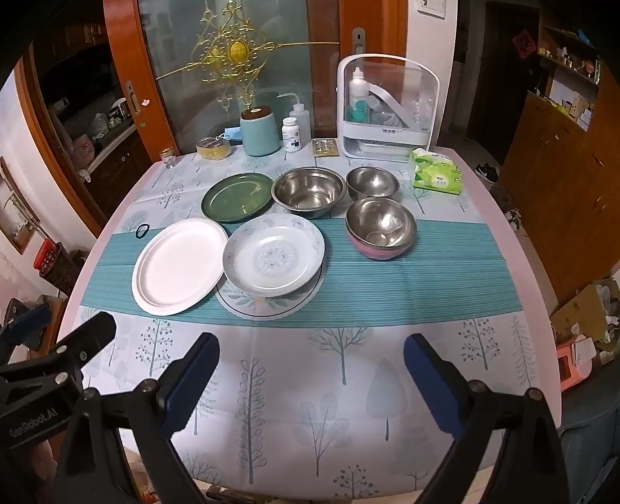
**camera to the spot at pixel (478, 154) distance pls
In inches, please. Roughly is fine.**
approximately 85in

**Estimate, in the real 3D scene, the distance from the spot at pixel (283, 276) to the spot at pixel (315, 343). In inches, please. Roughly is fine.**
approximately 5in

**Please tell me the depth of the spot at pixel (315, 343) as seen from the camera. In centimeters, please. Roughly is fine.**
approximately 32cm

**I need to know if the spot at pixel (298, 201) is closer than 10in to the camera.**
no

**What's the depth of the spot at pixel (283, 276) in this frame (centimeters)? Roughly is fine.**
approximately 39cm

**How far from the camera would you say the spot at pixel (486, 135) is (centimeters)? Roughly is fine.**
approximately 220cm

